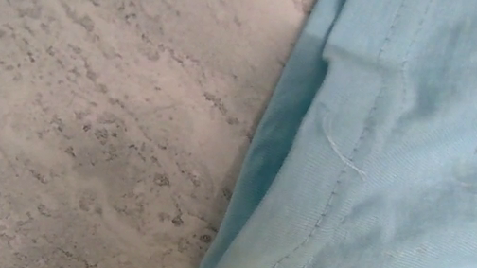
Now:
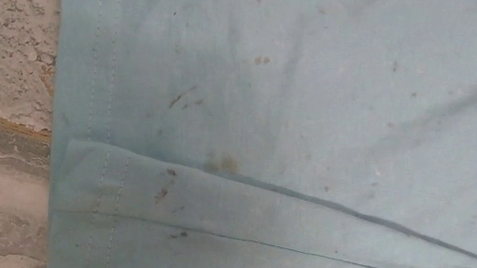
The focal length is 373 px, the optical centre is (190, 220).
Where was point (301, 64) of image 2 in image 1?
out of view
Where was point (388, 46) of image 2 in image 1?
out of view
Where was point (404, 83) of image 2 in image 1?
out of view
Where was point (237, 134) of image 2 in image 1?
out of view
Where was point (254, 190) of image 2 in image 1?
out of view
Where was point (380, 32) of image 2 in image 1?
out of view
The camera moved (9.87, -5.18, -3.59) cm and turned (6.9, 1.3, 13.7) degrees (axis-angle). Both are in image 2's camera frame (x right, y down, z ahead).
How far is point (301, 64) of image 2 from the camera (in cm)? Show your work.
Same point in image 1: out of view, so can't triangulate
Depth by eye ≈ 15.3 cm
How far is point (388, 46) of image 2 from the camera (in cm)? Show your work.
Same point in image 1: out of view, so can't triangulate
Depth by eye ≈ 16.2 cm
